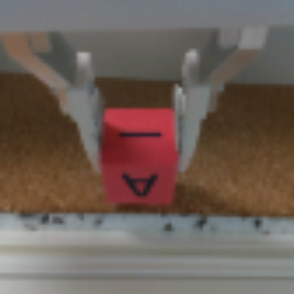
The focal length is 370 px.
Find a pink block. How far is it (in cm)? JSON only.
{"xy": [141, 155], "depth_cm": 17.0}
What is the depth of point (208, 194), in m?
0.208
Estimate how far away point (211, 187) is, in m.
0.215
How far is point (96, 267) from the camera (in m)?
0.168
